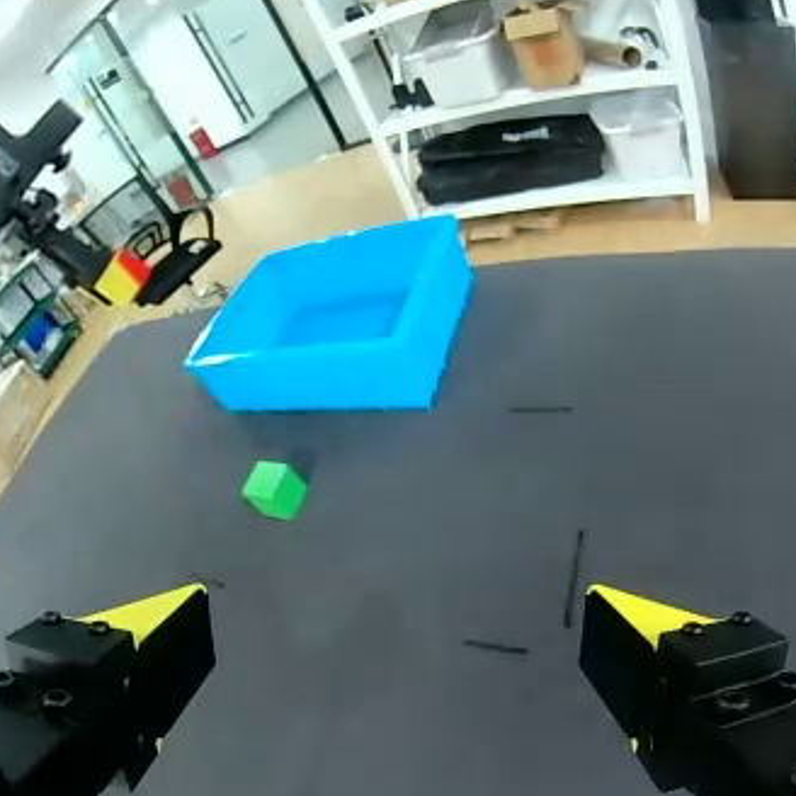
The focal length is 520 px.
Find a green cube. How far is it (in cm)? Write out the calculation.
Position in the image: (273, 489)
Opposite edges: (248, 476), (303, 504)
Apparent size = sqrt((303 - 248)**2 + (504 - 476)**2) = 62 px
Physical size ~ 4.5 cm
Depth = focal length * physical size / apparent size = 520 * 4.5 / 62 = 37.7 cm
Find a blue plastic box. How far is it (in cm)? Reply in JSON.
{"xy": [340, 323], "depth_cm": 50.7}
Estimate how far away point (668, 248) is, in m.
1.464
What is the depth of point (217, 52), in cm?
293.3
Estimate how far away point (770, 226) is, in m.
1.344
